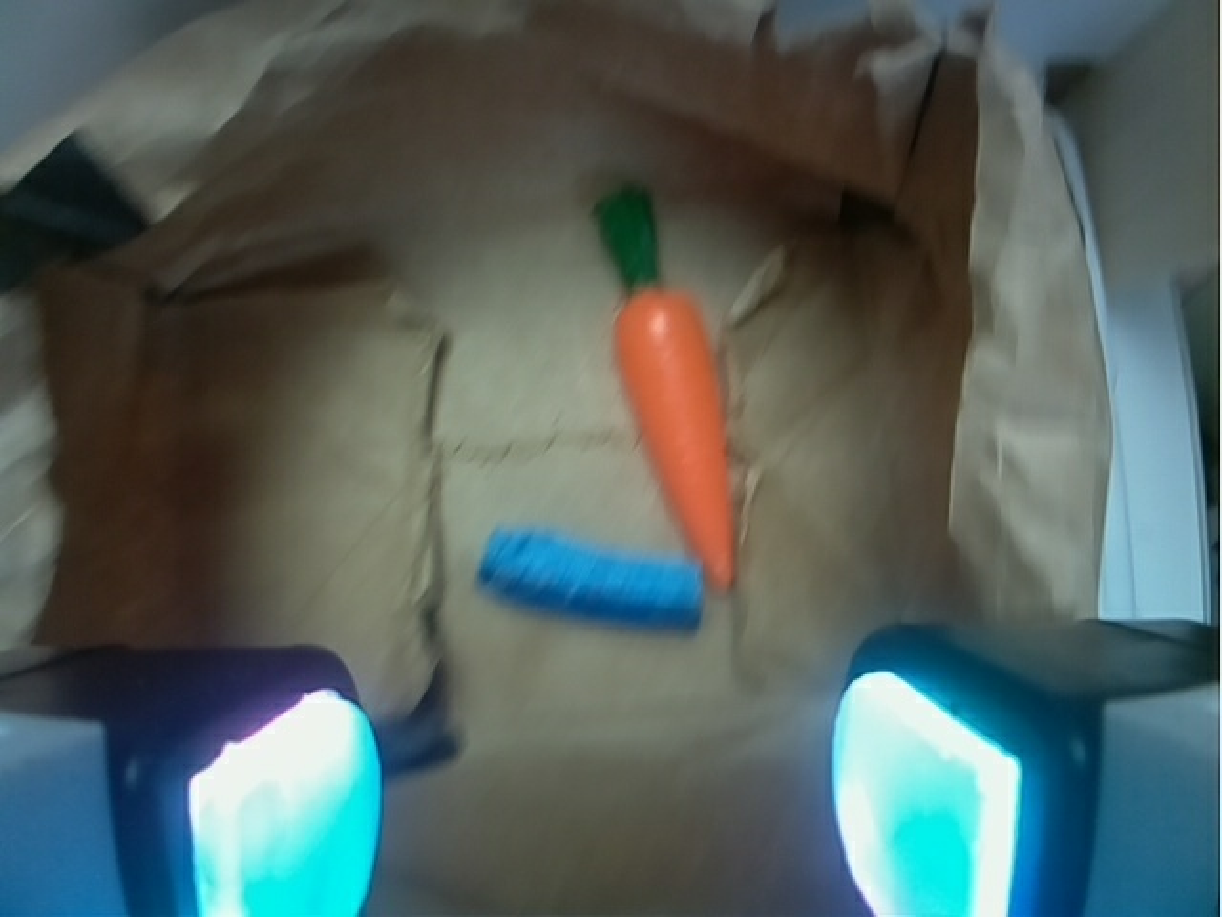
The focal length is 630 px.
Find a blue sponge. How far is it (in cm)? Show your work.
Pixel: (541, 568)
Edge pixels: (484, 558), (701, 602)
Size in pixels = √((701 − 484)² + (602 − 558)²) = 221 px
True size ≈ 6.6 cm
Depth = focal length × true size / size in pixels = 630 × 6.6 / 221 = 18.8 cm
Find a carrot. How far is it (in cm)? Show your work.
Pixel: (669, 367)
Edge pixels: (618, 194), (730, 585)
Size in pixels = √((730 − 618)² + (585 − 194)²) = 407 px
True size ≈ 13.2 cm
Depth = focal length × true size / size in pixels = 630 × 13.2 / 407 = 20.4 cm
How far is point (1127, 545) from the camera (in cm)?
21.0
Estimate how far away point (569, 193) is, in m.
0.21
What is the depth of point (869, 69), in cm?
11.8
